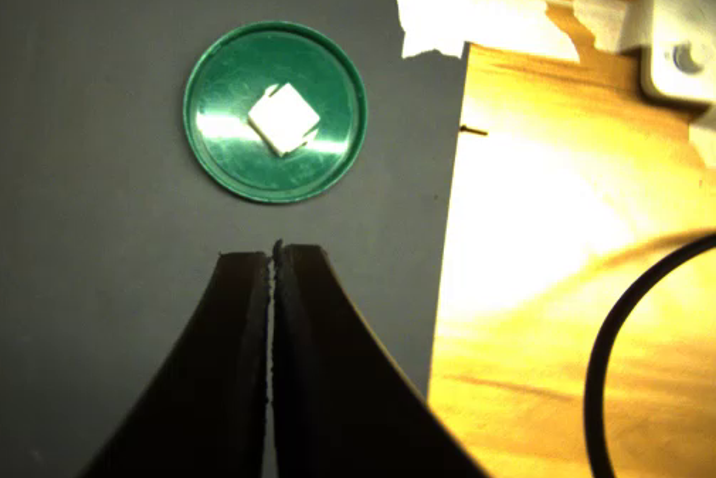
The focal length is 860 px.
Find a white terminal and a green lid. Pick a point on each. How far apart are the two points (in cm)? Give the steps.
White terminal: at (284, 117), depth: about 31.3 cm
Green lid: at (220, 102), depth: about 31.7 cm
Difference across the image: about 2.4 cm
Depth difference = 31.7 - 31.3 = 0.4 cm
Total distance = sqrt(difference across the image^2 + depth difference^2) = sqrt(2.4^2 + 0.4^2) = 2.4 cm
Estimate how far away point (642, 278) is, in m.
0.325
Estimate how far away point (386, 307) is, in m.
0.313
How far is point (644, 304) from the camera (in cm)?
32.8
